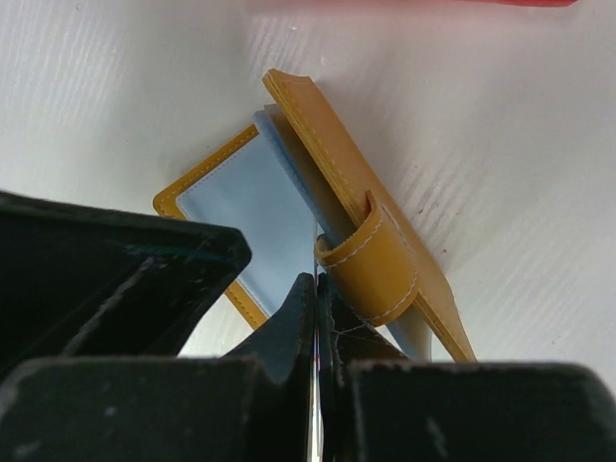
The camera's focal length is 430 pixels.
1. Tell me the distance from the viewpoint to the spot at pixel (42, 264). Use a full sentence.
The spot at pixel (42, 264) is at a depth of 0.093 meters.
2. How far is the spot at pixel (187, 160) from me, looking through this camera? Use a full sentence.
The spot at pixel (187, 160) is at a depth of 0.189 meters.
3. What's the distance to the spot at pixel (329, 123) from the camera position? Use a full sentence.
From where the picture was taken, the spot at pixel (329, 123) is about 0.153 meters away.
4. Figure out whether the spot at pixel (311, 131) or the spot at pixel (426, 188) is nearer the camera. Use a full sentence.
Weighing the spot at pixel (426, 188) against the spot at pixel (311, 131) for camera distance, the nearer is the spot at pixel (311, 131).
5. distance from the spot at pixel (42, 264) to the spot at pixel (311, 131)? Use a full sentence.
The vector from the spot at pixel (42, 264) to the spot at pixel (311, 131) has a length of 0.077 meters.
6. Which is nearer in depth, the spot at pixel (97, 164) or the spot at pixel (89, 215)? Use a full sentence.
Looking at the spot at pixel (97, 164) and the spot at pixel (89, 215), what sits nearer the lens is the spot at pixel (89, 215).
